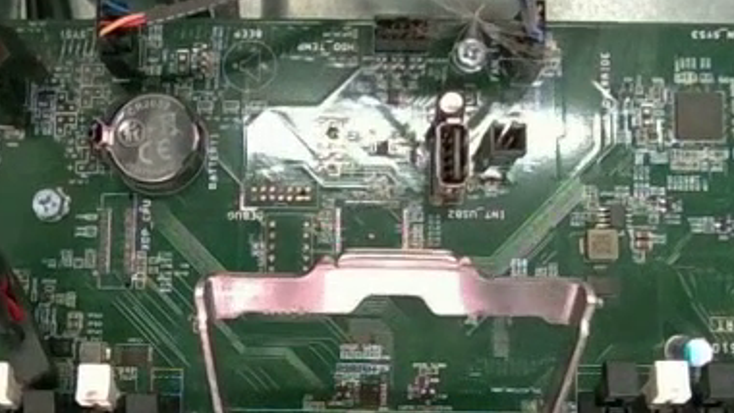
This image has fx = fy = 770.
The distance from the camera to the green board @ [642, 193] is 17 centimeters.
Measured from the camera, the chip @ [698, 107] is 17 centimeters away.
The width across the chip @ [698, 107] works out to 1 centimeter.
